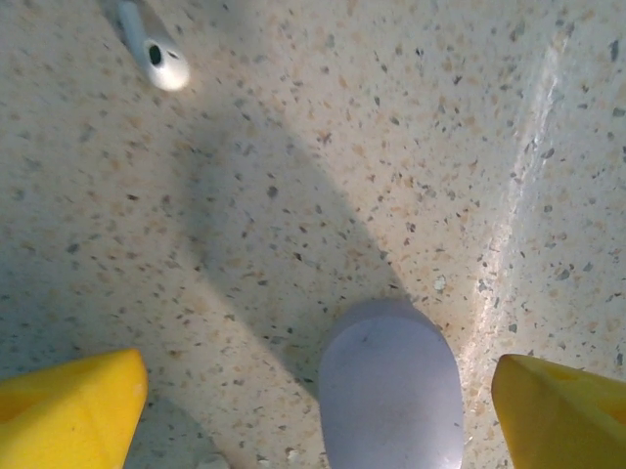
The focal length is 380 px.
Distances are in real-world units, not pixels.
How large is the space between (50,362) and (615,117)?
0.683 ft

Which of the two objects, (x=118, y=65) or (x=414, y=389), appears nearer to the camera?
(x=414, y=389)

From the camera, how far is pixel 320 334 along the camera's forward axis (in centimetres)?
13.0

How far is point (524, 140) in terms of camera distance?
11.6cm

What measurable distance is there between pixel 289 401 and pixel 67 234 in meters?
0.098

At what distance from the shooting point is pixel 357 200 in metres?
0.123

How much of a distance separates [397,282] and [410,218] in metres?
0.022

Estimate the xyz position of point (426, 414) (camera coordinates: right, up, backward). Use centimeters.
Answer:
(3.1, -5.0, -10.4)

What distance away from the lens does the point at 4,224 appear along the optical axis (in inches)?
5.30

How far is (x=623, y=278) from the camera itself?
11.9 cm

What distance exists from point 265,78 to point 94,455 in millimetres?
108

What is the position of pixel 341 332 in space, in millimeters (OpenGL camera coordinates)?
(8, -28, -108)

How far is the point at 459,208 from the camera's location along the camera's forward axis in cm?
12.1

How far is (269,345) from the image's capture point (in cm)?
13.2

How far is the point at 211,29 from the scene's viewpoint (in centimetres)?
12.0

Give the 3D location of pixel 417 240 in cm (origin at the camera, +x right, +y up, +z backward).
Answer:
(3.4, -0.2, -12.3)

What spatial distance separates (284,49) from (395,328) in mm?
91

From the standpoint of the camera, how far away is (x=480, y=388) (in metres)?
0.128

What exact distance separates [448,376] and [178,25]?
134mm
